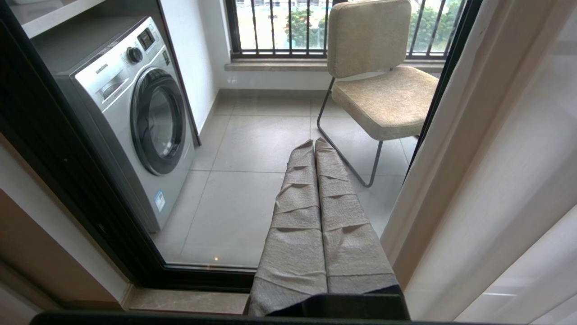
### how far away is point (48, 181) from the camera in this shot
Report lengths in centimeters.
76 centimeters

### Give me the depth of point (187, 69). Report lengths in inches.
64 inches

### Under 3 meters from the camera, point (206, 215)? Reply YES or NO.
YES

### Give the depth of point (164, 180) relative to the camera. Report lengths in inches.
53 inches

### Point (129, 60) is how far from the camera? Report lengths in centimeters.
107 centimeters

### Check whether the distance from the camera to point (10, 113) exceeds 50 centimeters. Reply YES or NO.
YES

